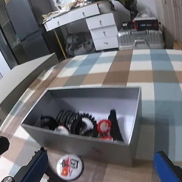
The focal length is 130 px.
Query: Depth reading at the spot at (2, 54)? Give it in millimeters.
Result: ~2289 mm
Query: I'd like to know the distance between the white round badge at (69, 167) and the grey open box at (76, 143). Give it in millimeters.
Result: ~52 mm
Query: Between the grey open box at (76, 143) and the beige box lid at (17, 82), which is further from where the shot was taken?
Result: the beige box lid
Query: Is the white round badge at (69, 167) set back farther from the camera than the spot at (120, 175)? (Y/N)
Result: Y
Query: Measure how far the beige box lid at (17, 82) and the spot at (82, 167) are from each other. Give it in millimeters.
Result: ~422 mm
